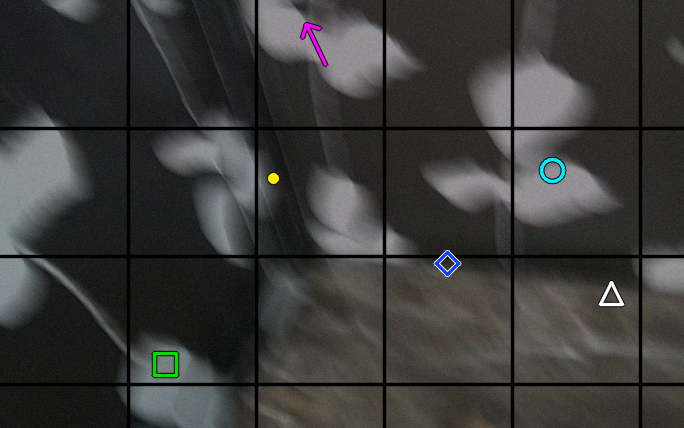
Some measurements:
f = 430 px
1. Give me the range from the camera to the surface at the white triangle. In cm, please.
About 46.1 cm.
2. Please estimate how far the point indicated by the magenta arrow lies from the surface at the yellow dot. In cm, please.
Straight line: 18.3 cm.
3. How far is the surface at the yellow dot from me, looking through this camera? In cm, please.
Approximately 58.0 cm.
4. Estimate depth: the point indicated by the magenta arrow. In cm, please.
That's 47.8 cm.
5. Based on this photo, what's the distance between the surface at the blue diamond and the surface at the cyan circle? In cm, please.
My estimate is 19.1 cm.
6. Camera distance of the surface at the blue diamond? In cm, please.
It's 58.4 cm away.
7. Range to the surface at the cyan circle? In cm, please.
I'd estimate 45.4 cm.
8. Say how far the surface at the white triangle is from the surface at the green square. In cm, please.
I get 49.5 cm.
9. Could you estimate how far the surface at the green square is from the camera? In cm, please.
It's 43.6 cm away.
